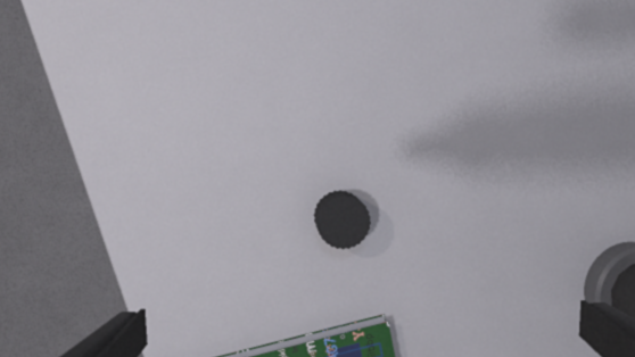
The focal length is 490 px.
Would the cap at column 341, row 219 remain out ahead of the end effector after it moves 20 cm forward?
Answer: Yes.
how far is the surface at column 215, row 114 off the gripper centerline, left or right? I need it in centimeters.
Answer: 10.6 cm left, more or less.
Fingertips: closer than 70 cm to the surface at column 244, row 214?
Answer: Yes.
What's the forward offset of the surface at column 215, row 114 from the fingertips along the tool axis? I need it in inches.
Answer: Estimated 11.7 in.
